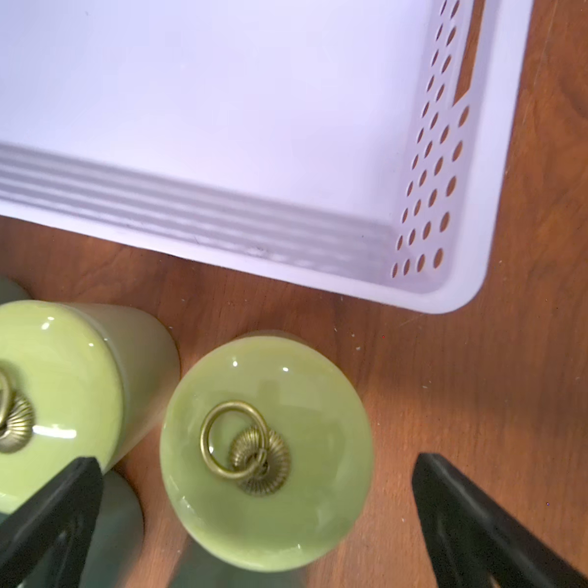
I need the approach-axis distance from the fingertips to the yellow-green tea canister near (x=292, y=387).

27 millimeters

Tell me how to nudge the arm so it's aiming right at the yellow-green tea canister near (x=292, y=387).

10 millimeters to the right / 7 millimeters up

